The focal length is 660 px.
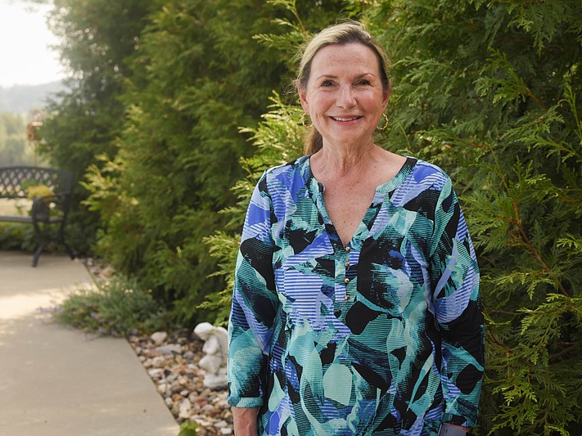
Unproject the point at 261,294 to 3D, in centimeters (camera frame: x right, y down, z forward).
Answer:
(-8, 20, 176)

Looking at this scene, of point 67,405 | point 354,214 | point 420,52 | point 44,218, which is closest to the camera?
point 354,214

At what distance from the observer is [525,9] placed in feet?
7.38

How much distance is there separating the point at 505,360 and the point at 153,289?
4931 mm

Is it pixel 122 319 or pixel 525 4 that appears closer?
pixel 525 4

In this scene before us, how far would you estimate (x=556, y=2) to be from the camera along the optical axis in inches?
85.8

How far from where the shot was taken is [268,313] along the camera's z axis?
1795mm

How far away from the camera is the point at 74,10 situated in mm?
9791

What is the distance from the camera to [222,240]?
11.9ft

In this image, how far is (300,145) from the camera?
10.6 ft

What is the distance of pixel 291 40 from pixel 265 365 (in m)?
2.34

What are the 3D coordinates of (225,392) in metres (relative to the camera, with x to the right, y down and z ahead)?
(-0.48, 1.28, 4.82)

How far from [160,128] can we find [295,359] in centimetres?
493

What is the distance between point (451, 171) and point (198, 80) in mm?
3527

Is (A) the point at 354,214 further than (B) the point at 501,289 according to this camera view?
No

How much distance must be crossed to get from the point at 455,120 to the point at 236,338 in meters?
1.30

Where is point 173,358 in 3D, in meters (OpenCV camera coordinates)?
(-0.98, 1.18, 5.51)

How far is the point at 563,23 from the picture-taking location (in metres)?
2.35

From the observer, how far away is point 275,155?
3.32m

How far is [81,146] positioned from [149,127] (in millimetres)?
3978

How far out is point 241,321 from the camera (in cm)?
180

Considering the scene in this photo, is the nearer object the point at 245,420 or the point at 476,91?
the point at 245,420

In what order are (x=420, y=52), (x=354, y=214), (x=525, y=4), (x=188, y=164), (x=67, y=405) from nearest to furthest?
(x=354, y=214) < (x=525, y=4) < (x=420, y=52) < (x=67, y=405) < (x=188, y=164)
